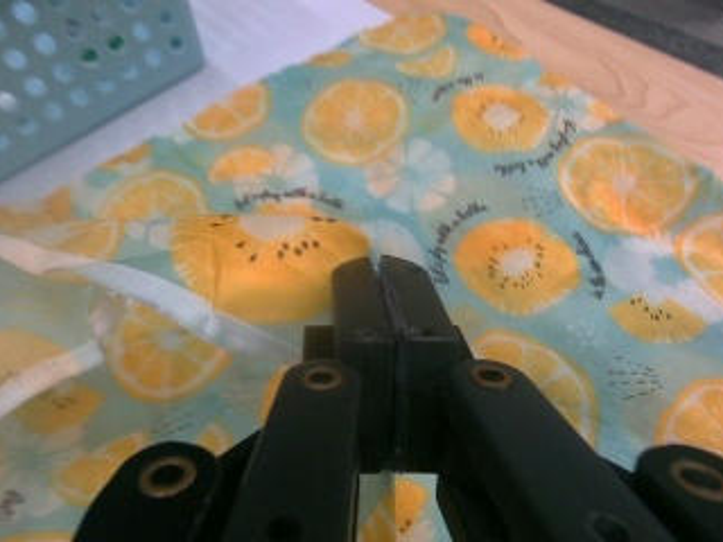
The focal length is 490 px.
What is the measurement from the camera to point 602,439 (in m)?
0.17

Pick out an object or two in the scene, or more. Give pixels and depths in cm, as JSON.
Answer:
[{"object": "bag", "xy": [486, 193], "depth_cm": 22.0}]

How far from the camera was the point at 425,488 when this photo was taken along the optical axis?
162 mm

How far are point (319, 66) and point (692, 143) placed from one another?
0.20m

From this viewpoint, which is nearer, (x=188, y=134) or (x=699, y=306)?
(x=699, y=306)

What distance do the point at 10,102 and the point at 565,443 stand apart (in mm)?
267

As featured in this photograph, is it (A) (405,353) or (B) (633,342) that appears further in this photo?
(B) (633,342)

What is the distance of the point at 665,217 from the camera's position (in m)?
0.21

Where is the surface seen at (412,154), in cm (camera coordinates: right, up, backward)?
(2.3, 5.5, -23.2)

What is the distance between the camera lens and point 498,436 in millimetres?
61

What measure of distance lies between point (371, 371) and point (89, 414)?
0.466 ft

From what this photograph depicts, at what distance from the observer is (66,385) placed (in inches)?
6.87

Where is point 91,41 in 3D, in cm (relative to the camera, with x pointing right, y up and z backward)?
(-13.0, 11.0, -22.7)

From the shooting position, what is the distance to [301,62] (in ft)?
0.93

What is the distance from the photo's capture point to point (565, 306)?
192 millimetres

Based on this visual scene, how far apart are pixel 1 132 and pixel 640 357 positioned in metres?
0.29

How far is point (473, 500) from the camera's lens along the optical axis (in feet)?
0.23

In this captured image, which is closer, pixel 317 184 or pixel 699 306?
pixel 699 306
